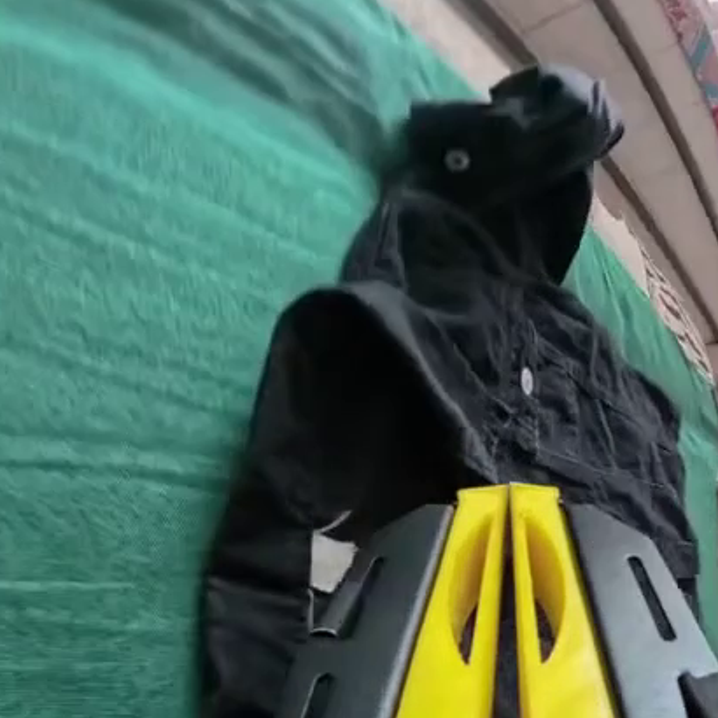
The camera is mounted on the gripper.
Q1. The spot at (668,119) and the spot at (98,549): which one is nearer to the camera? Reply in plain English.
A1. It's the spot at (98,549).

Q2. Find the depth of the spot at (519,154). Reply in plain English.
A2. Estimated at 416 mm.

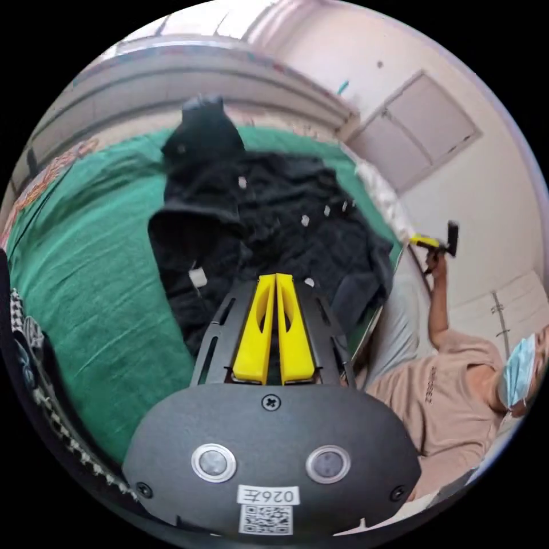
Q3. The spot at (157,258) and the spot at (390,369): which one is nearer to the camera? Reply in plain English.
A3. It's the spot at (157,258).

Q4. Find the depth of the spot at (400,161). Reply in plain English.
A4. Estimated at 1626 mm.

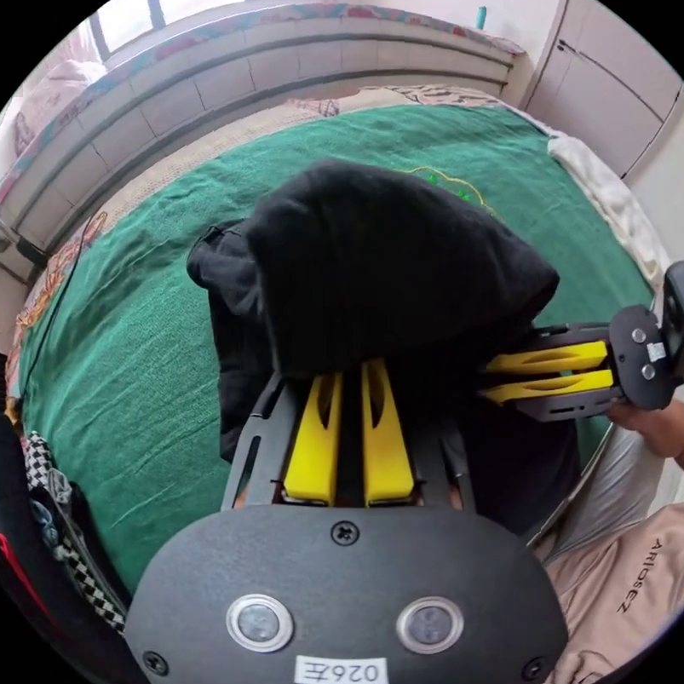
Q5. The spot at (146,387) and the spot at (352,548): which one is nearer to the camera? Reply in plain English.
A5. It's the spot at (352,548).

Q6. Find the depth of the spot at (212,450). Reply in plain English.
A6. Estimated at 242 mm.

